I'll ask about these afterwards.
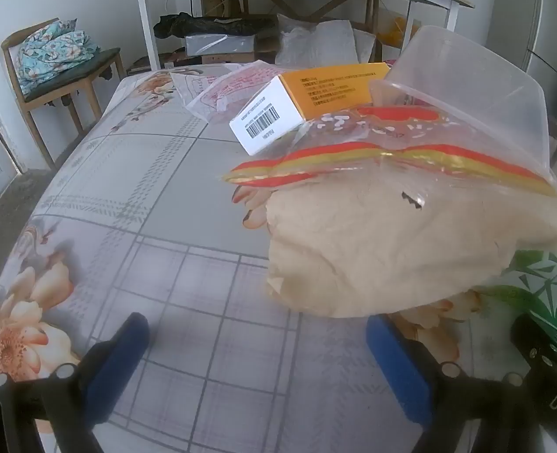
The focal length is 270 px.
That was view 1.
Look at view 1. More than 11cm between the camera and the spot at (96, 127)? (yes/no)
Yes
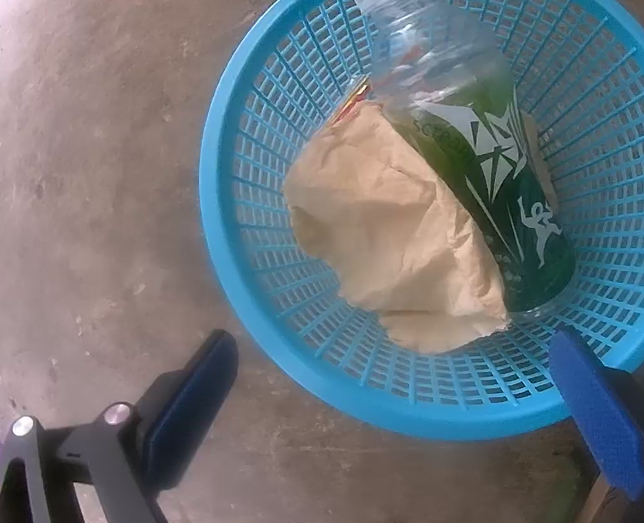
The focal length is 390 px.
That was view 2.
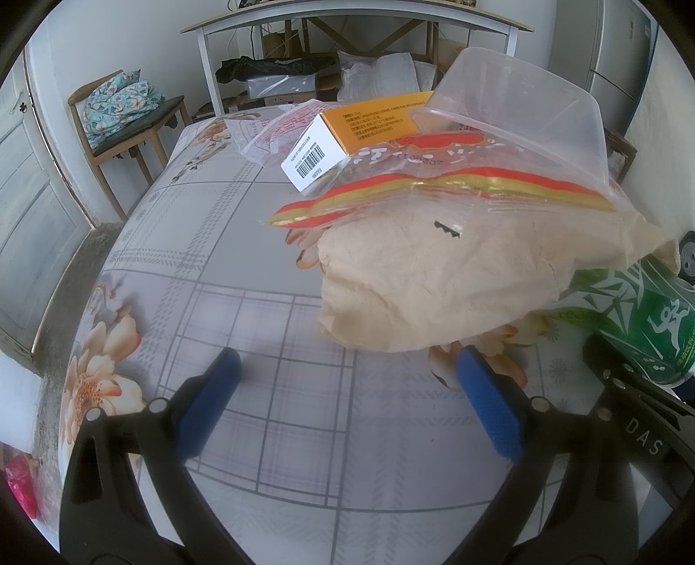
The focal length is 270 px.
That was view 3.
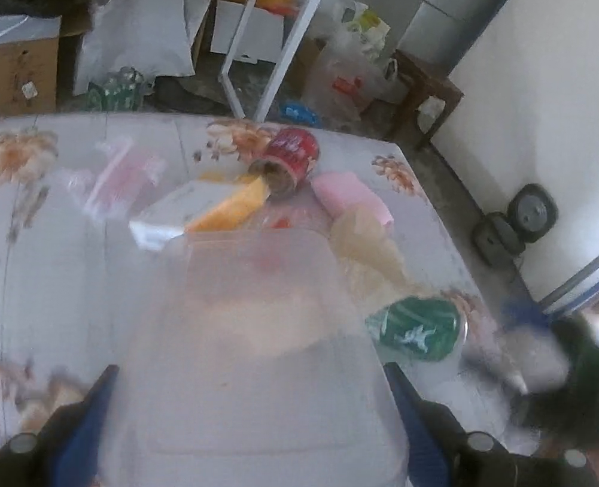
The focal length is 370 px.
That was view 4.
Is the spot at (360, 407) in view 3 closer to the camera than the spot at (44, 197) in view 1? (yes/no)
Yes
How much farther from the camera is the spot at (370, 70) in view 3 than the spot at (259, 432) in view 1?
91.4cm
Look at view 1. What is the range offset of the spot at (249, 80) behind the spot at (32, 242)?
9.5cm
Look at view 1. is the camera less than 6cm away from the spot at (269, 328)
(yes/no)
No
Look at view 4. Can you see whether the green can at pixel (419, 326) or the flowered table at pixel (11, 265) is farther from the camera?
The green can
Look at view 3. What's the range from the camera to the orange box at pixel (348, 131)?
12.5cm
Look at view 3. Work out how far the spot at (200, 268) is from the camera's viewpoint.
14.5cm
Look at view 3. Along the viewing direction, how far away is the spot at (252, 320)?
12.7cm
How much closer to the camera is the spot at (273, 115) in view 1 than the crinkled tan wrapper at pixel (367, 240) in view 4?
28.8cm
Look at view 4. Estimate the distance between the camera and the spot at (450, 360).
42.0cm
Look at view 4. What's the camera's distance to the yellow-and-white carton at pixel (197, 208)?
31.2cm
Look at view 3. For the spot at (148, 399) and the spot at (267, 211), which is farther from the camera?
The spot at (267, 211)
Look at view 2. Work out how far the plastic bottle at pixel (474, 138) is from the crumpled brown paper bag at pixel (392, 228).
6.5cm
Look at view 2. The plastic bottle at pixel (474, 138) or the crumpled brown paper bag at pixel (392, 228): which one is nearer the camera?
The plastic bottle
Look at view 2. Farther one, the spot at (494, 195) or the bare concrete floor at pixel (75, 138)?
The bare concrete floor at pixel (75, 138)
